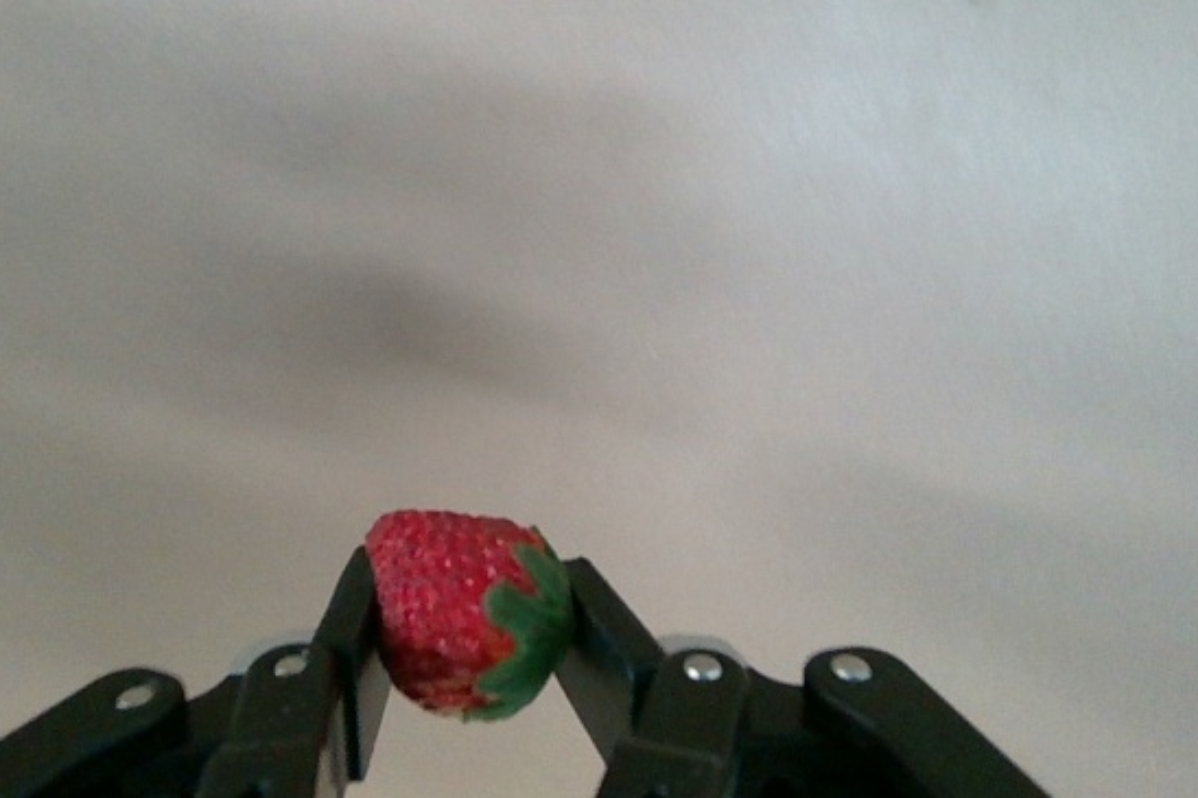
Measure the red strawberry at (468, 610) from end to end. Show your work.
Physical size: about 3.0 cm
Edges: (468, 517), (468, 718)
Apparent size = 718 - 517 = 201 px
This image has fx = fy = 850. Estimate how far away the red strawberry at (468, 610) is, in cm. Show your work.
Distance from the camera = focal length * physical size / apparent size = 850 * 3.0 / 201 = 12.7 cm
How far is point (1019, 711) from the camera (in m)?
0.298
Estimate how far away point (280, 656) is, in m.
0.118
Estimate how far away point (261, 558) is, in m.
0.323
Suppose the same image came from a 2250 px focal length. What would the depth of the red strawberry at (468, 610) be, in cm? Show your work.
Distance from the camera = focal length * physical size / apparent size = 2250 * 3.0 / 201 = 33.6 cm
